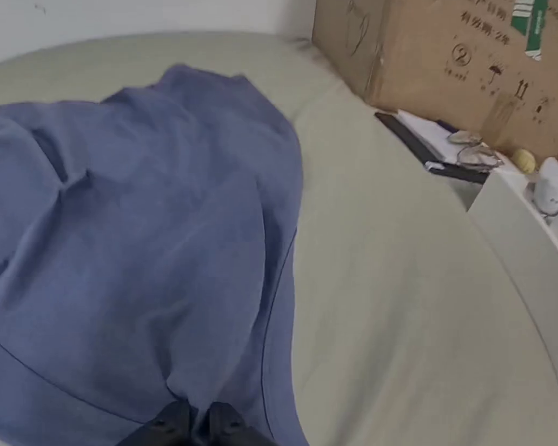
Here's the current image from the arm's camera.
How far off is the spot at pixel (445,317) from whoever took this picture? Approx. 211 mm.
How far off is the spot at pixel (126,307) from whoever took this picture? Approx. 157 mm.
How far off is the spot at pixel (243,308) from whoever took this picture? Approx. 161 mm.
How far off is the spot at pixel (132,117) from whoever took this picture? Approx. 308 mm.
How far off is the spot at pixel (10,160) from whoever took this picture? Approx. 234 mm.
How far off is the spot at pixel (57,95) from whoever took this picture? Approx. 404 mm.
